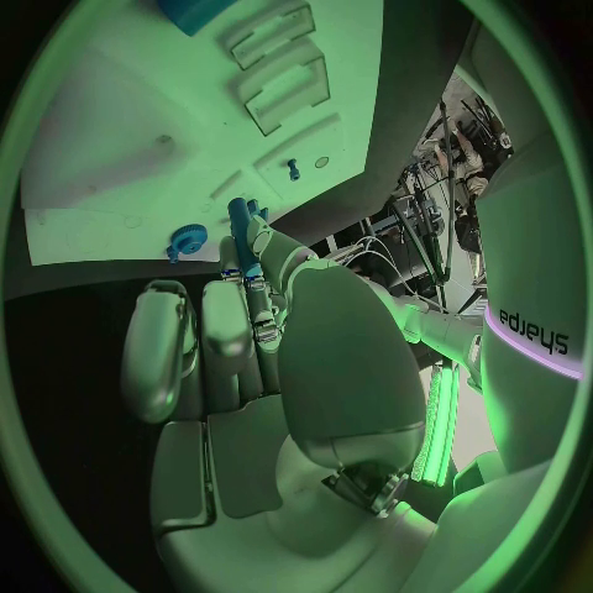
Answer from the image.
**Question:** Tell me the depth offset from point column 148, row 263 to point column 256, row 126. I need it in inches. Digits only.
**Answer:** -4.8

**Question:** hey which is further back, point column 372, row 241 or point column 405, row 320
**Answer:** point column 372, row 241

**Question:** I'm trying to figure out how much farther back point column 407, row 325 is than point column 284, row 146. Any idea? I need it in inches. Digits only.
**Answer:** 9.4

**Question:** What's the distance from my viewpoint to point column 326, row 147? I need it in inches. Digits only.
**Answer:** 7.3

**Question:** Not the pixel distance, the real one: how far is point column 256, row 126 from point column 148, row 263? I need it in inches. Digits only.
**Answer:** 11.2

